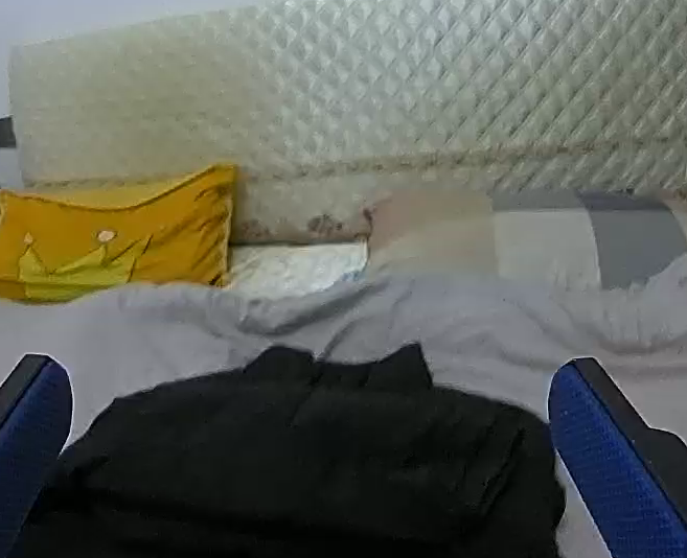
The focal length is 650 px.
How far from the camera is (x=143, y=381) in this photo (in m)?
0.823

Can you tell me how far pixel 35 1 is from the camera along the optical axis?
1345 mm

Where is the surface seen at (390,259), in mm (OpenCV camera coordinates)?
(77, -31, 1063)

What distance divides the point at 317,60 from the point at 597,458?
1232mm

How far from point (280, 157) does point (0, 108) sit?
0.816m

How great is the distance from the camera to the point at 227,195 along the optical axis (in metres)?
1.297

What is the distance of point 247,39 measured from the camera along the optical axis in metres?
1.238

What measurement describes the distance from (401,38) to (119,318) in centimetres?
74.5

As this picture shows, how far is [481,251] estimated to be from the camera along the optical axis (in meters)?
1.017

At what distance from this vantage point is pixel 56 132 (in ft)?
4.506

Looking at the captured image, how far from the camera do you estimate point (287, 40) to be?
1.229 m

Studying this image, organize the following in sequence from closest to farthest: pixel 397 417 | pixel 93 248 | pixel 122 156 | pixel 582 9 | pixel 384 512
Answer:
pixel 384 512, pixel 397 417, pixel 582 9, pixel 93 248, pixel 122 156

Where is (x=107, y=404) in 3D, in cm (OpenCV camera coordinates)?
(-30.2, 17.1, 79.0)

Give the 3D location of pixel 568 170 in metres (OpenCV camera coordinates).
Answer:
(0.451, -0.205, 1.219)

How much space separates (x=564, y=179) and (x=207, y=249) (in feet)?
2.350

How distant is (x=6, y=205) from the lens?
1.352m

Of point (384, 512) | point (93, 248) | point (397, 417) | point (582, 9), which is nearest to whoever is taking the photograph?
point (384, 512)

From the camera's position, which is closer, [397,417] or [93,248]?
[397,417]

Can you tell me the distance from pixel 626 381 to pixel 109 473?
1.925ft

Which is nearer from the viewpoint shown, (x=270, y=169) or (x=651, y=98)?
(x=651, y=98)

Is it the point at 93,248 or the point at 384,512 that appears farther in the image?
the point at 93,248

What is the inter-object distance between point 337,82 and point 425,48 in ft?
0.621

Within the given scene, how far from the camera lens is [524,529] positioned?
0.482m
